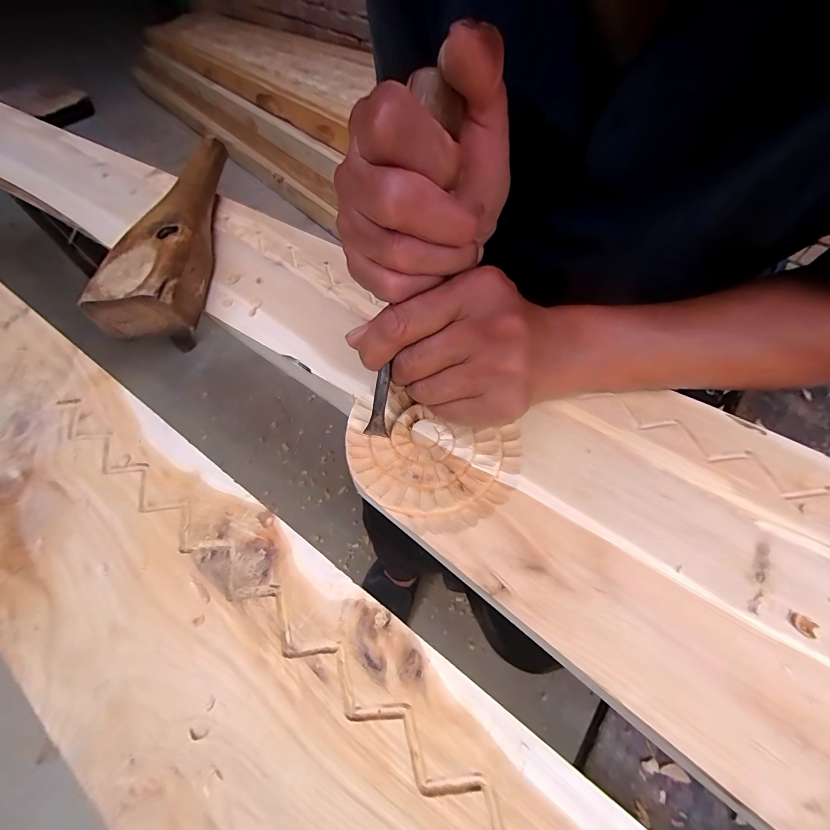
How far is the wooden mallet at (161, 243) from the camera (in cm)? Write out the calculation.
Endpoints: (206, 136), (147, 336)
True size ≈ 19.6 cm
Apparent size = √((206 − 147)² + (336 − 136)²) = 209 px
Focal length ≈ 360 px
Distance = focal length × true size / apparent size = 360 × 19.6 / 209 = 33.8 cm
